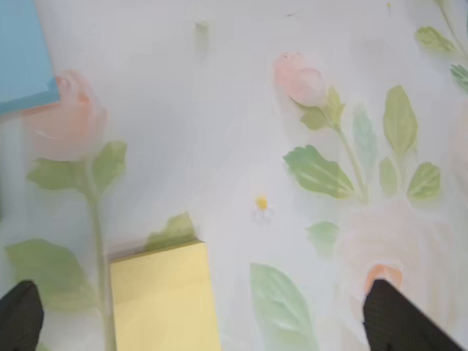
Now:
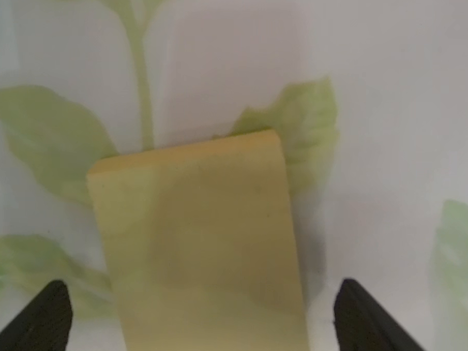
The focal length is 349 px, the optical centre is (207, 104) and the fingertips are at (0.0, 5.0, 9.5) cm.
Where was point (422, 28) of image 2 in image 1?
[222, 183]
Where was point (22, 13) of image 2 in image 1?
[31, 200]
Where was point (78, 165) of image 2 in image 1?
[60, 283]
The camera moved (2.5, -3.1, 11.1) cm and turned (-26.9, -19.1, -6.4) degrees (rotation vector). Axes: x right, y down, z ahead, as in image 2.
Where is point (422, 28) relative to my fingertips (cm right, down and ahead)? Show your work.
Same point in image 1: (222, 183)
Lens distortion: small
Corrected for the turn = (222, 183) rotated by (26.9, 19.1, 6.4) degrees = (347, 23)
Parallax in x = 347 − 422 = -75 px
Pixels from centre = 347 − 207 = 140 px
Depth = (focal length × move right − pixels from centre × move ahead) ÷ parallax = (349 × 2.5 − 140 × 11.1) ÷ (-75) = (872.5 − 1554) ÷ (-75) = -681.5 ÷ (-75) = 9.1 cm
Right of the camera ≈ 5.6 cm
Down from the camera ≈ -1.8 cm
From the fingertips = (right, down, depth) − fingertips = (5.6, -1.8, 9.1) − (0.0, 5.0, 9.5) = (5.6, -6.8, -0.4) cm
Between the fingers? no
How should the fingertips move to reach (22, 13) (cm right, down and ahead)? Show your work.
Same point in image 1: (31, 200)
Lens distortion: small
Corrected for the turn = (31, 200) rotated by (26.9, 19.1, 6.4) degrees = (162, 18)
Parallax in x = 162 − 22 = 140 px
Pixels from centre = 162 − 207 = -45 px
Depth = (focal length × move right − pixels from centre × move ahead) ÷ parallax = (349 × 2.5 − (-45) × 11.1) ÷ 140 = (872.5 − (-499.5)) ÷ 140 = 1372 ÷ 140 = 9.8 cm
Right of the camera ≈ -5.2 cm
Down from the camera ≈ -2.4 cm
From the fingertips = (right, down, depth) − fingertips = (-5.2, -2.4, 9.8) − (0.0, 5.0, 9.5) = (-5.2, -7.4, 0.3) cm
Between the fingers? no
